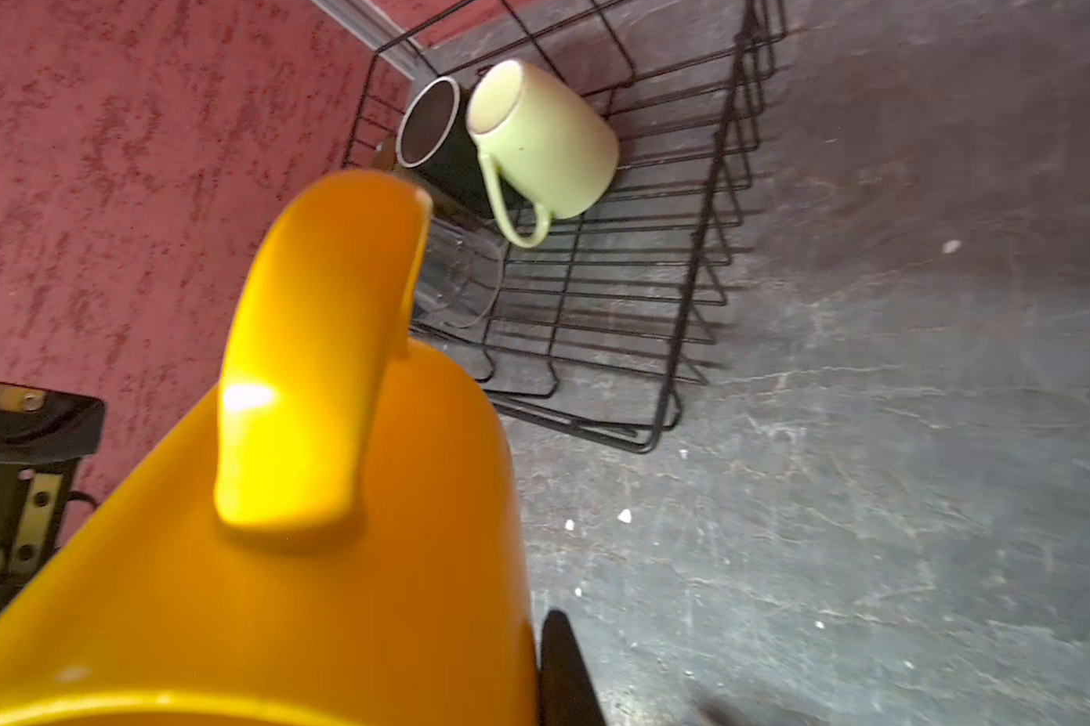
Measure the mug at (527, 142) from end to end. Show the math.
True size ≈ 12.2 cm
Edges: (479, 82), (582, 212)
Size in the image = √((582 - 479)² + (212 - 82)²) = 166 px
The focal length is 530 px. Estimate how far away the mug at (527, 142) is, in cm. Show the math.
Distance = focal length · true size / size in the image = 530 · 12.2 / 166 = 39.0 cm
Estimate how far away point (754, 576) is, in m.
0.309
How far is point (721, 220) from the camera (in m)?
0.382
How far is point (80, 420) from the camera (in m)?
0.207
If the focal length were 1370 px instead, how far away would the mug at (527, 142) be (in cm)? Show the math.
Distance = focal length · true size / size in the image = 1370 · 12.2 / 166 = 100.7 cm
